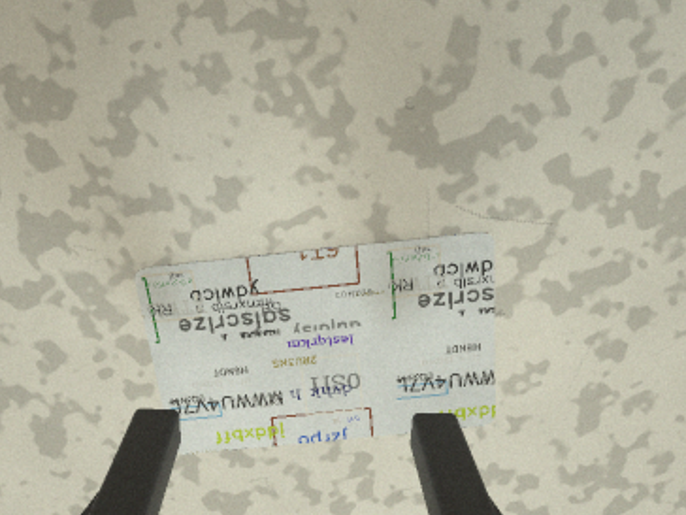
the spot at (598,323) horizontal side vs hand: right
the spot at (251,191) horizontal side vs hand: left
lateral correction for the spot at (596,312): right
wrist-cam vertical offset from the gripper's centerline to the spot at (251,191): up by 0.04 m
distance from fingertips to the card at pixel (325,340): 0.03 m
remaining gripper advance to the spot at (598,323): 0.03 m
forward reach from the gripper tips to the spot at (596,312): 0.03 m
forward reach from the gripper tips to the spot at (251,191): 0.03 m
